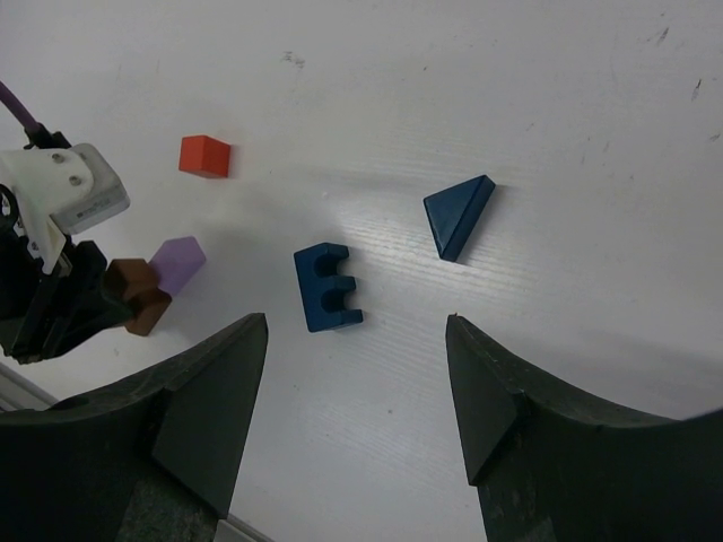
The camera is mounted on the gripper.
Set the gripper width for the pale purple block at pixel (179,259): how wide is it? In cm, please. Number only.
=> 4.8
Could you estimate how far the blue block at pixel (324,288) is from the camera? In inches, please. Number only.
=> 12.0
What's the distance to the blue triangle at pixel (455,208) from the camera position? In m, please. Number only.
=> 0.267
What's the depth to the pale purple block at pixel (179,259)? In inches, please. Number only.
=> 15.2
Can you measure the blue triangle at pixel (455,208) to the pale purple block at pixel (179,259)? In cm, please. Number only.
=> 25.0
